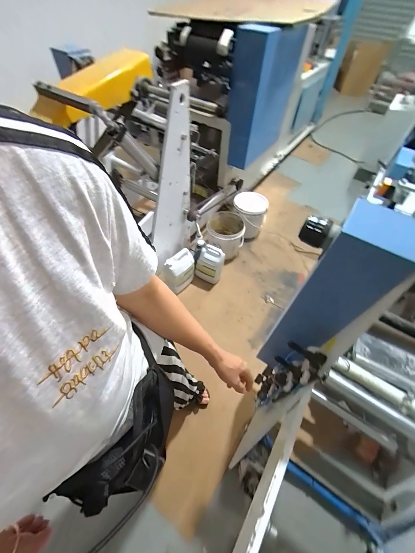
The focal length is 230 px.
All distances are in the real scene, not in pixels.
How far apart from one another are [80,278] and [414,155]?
2.46m

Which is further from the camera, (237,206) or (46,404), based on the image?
(237,206)

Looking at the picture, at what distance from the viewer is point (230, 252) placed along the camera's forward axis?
5.484 feet

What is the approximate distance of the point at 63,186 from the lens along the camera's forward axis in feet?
0.50

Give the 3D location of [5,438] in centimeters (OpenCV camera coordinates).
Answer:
(-13.8, 11.1, 15.7)

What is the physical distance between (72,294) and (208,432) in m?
1.22

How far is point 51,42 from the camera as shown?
114.3 cm

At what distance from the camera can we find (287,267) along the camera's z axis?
186.1cm

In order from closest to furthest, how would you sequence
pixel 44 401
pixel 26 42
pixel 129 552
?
pixel 44 401
pixel 129 552
pixel 26 42

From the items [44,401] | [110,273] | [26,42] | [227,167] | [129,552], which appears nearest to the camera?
[44,401]

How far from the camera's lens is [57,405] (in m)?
0.17

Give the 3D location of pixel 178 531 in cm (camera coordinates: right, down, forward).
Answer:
(-11.6, 100.3, 90.5)

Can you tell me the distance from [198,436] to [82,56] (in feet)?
6.35

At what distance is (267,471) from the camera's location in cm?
56.3

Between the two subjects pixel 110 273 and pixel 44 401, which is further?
pixel 110 273

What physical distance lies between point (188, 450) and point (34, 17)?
2185 millimetres

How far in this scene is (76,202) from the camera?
0.16 meters

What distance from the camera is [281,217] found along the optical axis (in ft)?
6.43

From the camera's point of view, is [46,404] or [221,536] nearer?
[46,404]

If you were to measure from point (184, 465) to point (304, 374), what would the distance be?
2.784 ft

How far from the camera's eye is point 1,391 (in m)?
0.15

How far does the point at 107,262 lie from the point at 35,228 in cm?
6.5

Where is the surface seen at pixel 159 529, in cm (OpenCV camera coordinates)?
(-19.2, 100.3, 91.3)
